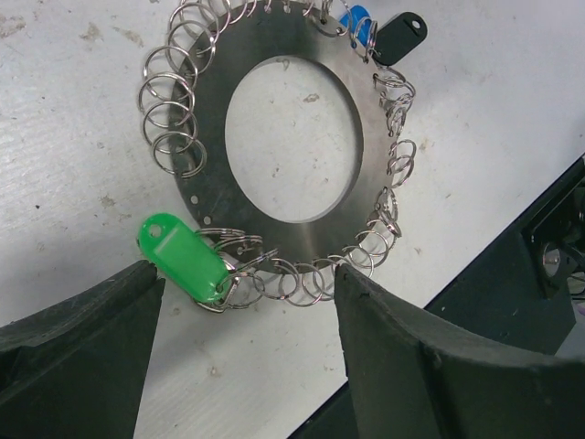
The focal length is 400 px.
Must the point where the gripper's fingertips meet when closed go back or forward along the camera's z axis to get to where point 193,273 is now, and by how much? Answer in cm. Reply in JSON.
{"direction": "forward", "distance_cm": 2.4}

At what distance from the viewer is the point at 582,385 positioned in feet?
0.130

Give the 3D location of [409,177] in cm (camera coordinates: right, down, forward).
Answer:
(7.6, -2.7, 26.7)

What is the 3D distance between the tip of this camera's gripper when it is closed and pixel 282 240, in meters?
0.060

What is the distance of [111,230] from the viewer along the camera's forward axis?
0.158 metres

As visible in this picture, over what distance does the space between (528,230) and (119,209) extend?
33.1 cm

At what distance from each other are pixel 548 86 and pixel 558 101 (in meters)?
0.020

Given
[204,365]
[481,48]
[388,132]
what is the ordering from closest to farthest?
[204,365] → [388,132] → [481,48]

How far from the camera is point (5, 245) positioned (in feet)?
0.446

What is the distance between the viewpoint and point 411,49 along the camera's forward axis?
10.15 inches

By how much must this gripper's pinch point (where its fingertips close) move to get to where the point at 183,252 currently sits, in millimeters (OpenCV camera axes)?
(-30, -4, 21)

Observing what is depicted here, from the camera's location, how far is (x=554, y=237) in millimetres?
368

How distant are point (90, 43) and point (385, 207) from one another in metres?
0.182

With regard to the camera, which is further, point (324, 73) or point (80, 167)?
point (324, 73)

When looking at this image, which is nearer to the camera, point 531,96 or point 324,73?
point 324,73

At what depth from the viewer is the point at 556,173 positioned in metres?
0.389

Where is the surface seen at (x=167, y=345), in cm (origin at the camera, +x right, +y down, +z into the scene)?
(-5.6, 5.6, 17.2)

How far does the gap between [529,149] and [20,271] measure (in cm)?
38.5

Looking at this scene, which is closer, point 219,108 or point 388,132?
point 219,108

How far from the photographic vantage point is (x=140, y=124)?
16.5 cm

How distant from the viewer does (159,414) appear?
169 mm

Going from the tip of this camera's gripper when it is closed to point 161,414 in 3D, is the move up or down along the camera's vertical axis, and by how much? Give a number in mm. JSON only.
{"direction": "down", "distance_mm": 68}

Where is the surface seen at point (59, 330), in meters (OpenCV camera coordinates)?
(-0.049, 0.023, 0.078)

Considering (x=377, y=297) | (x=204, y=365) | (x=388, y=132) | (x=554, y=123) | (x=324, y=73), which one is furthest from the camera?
(x=554, y=123)

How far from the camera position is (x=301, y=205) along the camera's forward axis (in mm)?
215

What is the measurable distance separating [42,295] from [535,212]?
381 millimetres

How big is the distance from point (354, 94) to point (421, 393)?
7.81 inches
